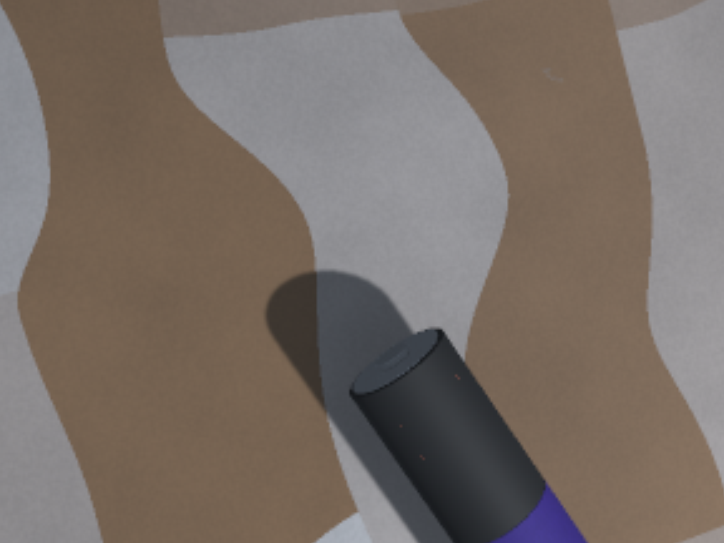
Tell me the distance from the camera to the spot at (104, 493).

~196 mm

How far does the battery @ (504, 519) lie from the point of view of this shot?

~192 mm

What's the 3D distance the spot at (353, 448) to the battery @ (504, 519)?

~28 mm

